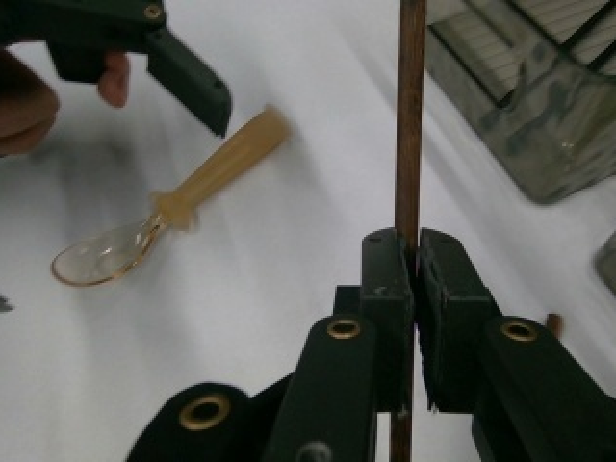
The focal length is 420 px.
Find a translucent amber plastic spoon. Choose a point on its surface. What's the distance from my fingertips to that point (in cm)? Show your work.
Where the fingertips would meet: pixel (398, 255), depth ≈ 11.2 cm
Translucent amber plastic spoon: pixel (164, 216), depth ≈ 20.3 cm
Forward = object depth - fingertip depth = 20.3 - 11.2 = 9.1 cm
Right of the fingertips ≈ -10.7 cm
Down from the fingertips ≈ -1.4 cm
Straight-line distance = √(forward² + right² + down²) = √(9.1² + (-10.7)² + (-1.4)²) = 14.1 cm
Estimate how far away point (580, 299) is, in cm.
17.7
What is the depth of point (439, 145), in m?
0.225
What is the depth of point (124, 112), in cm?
25.6
